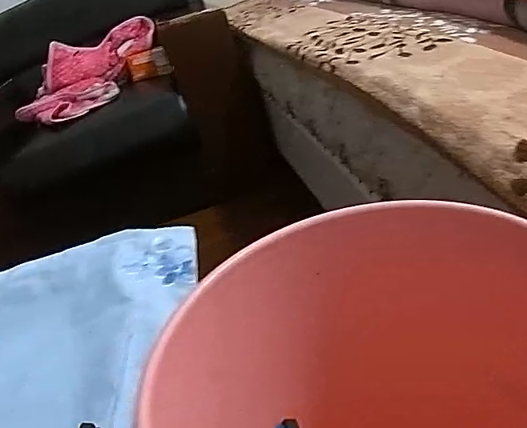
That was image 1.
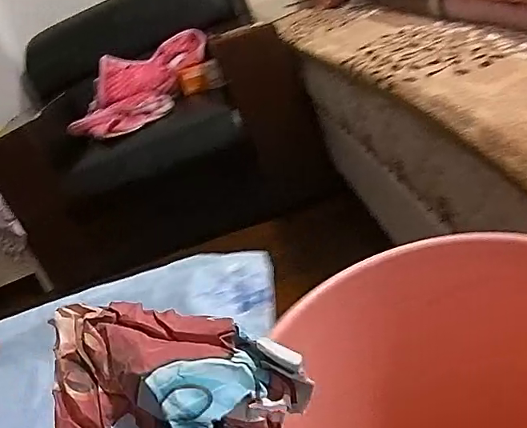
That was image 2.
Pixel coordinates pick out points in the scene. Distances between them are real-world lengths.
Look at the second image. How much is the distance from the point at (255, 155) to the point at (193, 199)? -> Approx. 20.7 centimetres
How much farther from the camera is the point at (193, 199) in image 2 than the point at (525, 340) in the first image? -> 111.5 centimetres
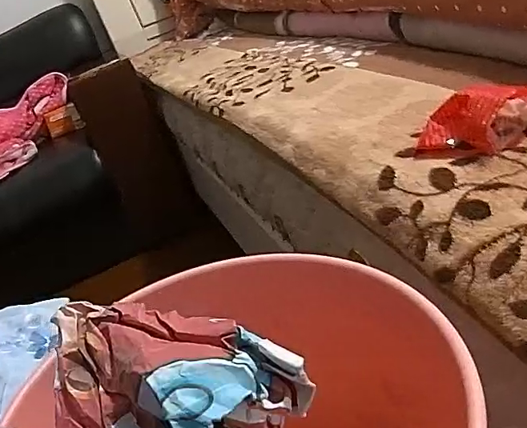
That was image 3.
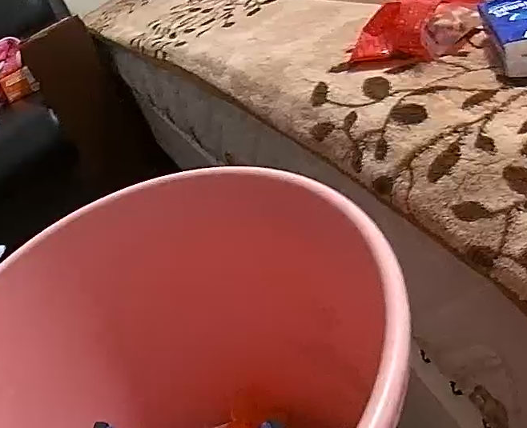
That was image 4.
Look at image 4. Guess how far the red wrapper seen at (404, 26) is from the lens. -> Approx. 31.5 centimetres
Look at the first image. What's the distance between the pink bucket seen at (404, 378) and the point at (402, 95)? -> Approx. 33.2 centimetres
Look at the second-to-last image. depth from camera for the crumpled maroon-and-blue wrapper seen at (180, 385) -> Approx. 11.2 centimetres
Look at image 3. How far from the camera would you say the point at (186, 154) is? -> Approx. 124.8 centimetres
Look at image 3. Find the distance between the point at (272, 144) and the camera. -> Approx. 55.4 centimetres
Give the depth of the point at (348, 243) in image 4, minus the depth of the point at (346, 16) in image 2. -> -104.8 centimetres
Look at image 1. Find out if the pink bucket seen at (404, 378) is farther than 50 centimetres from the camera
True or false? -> False
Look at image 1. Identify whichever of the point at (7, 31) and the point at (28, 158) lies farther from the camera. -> The point at (7, 31)
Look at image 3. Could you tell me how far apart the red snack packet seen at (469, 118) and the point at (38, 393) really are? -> Approx. 33.6 centimetres
